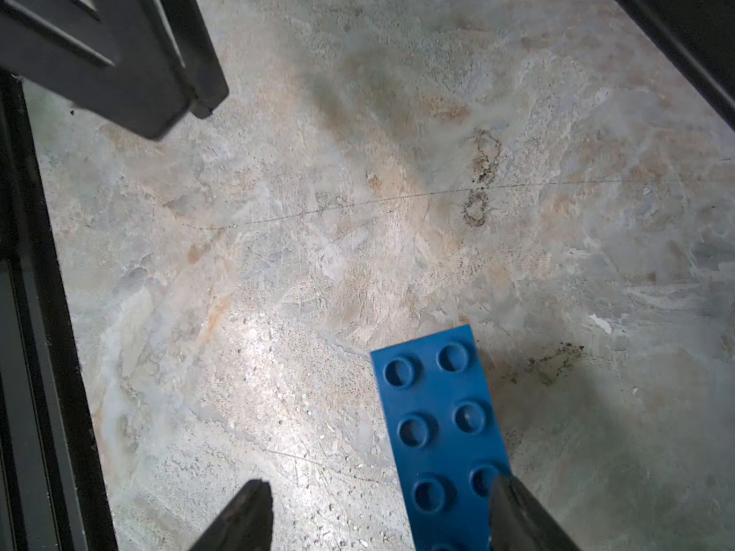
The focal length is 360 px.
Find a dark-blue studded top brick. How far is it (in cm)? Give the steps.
Position in the image: (433, 391)
Endpoints: (398, 470), (503, 445)
Size in the image = √((503 - 398)² + (470 - 445)²) = 108 px
Physical size ≈ 3.3 cm
Distance = focal length · physical size / size in the image = 360 · 3.3 / 108 = 11.0 cm
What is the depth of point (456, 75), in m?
0.212
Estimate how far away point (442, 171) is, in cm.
20.3
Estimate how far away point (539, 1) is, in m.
0.212
